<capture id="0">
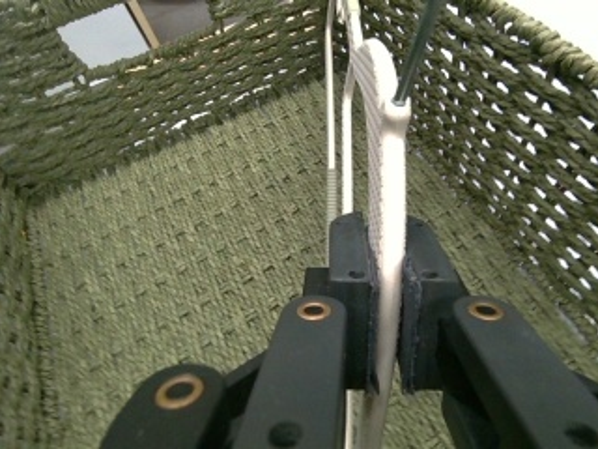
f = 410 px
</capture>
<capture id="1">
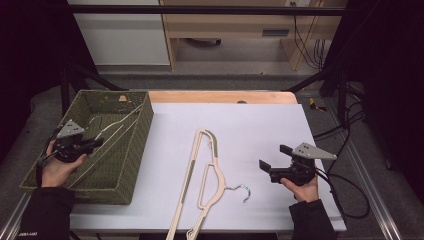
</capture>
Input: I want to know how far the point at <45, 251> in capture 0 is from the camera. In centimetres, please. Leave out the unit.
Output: 27.3
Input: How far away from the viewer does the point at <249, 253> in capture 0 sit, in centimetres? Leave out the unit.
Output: 24.3
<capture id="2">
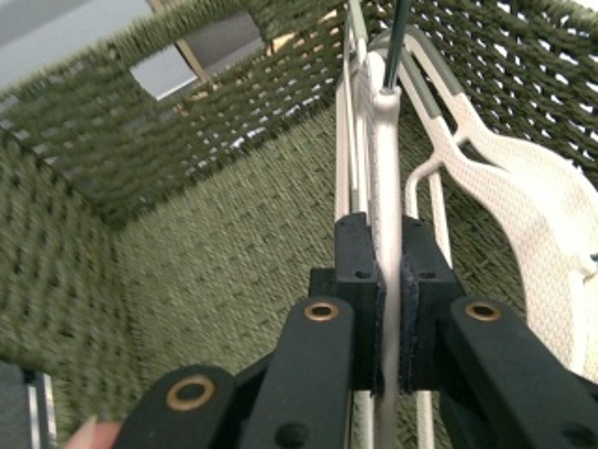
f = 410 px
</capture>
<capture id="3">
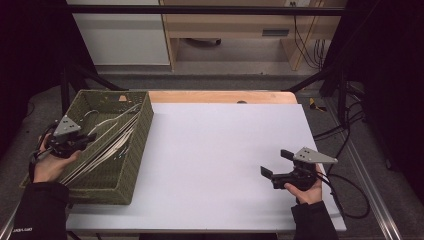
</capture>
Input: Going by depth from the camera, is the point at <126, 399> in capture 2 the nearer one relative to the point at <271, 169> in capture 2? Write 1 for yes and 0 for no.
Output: 1
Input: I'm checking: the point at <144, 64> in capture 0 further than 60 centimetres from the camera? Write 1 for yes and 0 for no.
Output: 0
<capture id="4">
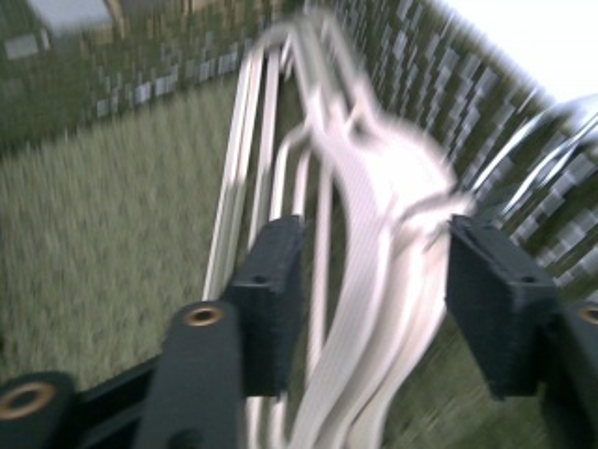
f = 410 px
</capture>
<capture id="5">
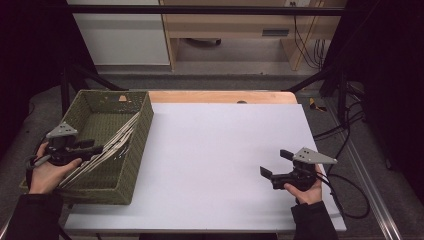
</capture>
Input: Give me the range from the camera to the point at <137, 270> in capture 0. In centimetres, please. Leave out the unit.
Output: 25.2
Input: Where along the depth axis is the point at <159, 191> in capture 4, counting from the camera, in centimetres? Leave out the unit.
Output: 27.6
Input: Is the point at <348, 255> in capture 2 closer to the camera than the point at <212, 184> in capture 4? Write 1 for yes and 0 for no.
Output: 1
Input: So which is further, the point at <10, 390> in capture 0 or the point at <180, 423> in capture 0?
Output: point at <10, 390> in capture 0
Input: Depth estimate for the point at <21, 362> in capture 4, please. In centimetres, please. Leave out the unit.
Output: 22.7
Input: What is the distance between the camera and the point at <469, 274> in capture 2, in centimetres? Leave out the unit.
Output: 21.6
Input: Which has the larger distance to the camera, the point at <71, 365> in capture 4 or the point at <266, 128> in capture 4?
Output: point at <266, 128> in capture 4
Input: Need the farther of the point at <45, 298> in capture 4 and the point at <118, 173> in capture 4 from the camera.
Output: point at <118, 173> in capture 4
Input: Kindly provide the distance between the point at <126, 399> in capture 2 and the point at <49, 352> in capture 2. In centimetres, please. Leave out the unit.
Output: 5.5
